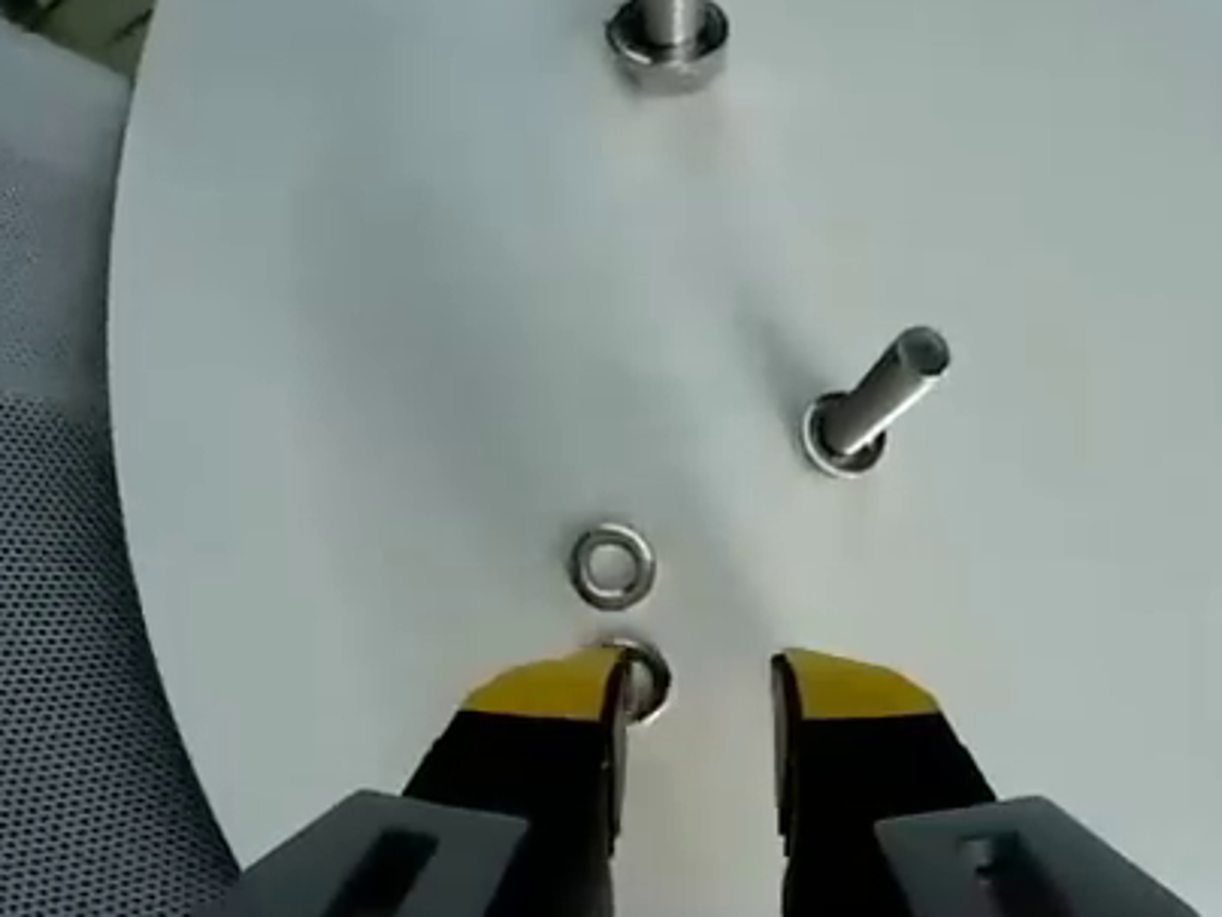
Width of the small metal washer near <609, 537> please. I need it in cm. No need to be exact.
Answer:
2 centimeters.
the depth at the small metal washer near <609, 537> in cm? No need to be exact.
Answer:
14 centimeters.
